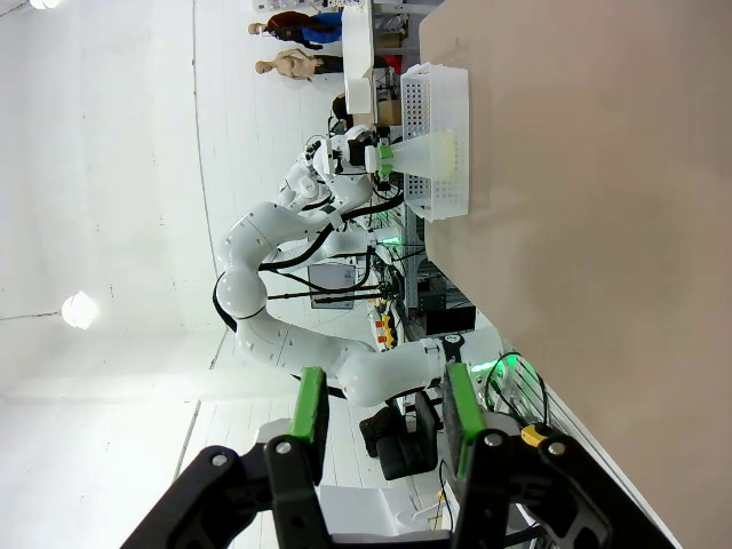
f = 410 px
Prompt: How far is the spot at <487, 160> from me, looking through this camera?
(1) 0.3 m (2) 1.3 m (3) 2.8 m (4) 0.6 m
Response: (4) 0.6 m

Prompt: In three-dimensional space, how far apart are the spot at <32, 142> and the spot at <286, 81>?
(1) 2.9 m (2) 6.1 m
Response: (1) 2.9 m

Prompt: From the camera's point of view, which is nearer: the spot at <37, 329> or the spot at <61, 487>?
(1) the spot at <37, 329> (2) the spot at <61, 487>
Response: (2) the spot at <61, 487>

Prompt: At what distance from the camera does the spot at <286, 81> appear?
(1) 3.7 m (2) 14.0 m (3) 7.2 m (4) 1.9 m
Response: (1) 3.7 m

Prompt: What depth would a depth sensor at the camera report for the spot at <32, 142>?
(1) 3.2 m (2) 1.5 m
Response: (1) 3.2 m

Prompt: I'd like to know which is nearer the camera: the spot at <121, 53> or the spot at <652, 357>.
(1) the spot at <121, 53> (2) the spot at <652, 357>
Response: (2) the spot at <652, 357>

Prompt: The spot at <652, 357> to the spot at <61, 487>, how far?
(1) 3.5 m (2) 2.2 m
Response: (1) 3.5 m

